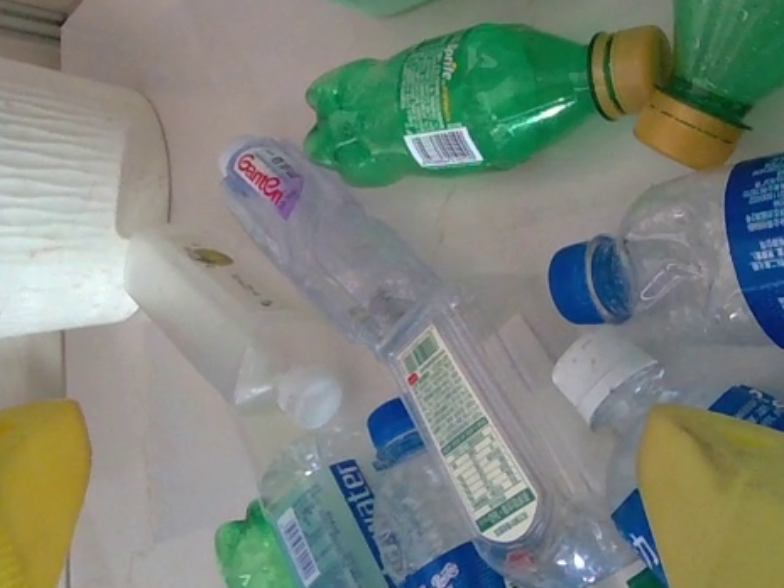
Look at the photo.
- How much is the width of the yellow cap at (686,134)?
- 1.7 centimetres.
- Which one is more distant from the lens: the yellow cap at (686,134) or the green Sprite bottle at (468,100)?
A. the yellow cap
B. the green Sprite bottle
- B. the green Sprite bottle
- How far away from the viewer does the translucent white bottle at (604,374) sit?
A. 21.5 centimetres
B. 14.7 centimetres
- A. 21.5 centimetres
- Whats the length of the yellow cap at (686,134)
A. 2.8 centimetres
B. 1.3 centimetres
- A. 2.8 centimetres
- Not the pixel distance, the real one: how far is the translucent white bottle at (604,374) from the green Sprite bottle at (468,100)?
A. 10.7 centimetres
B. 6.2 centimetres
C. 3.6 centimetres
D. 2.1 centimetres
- A. 10.7 centimetres
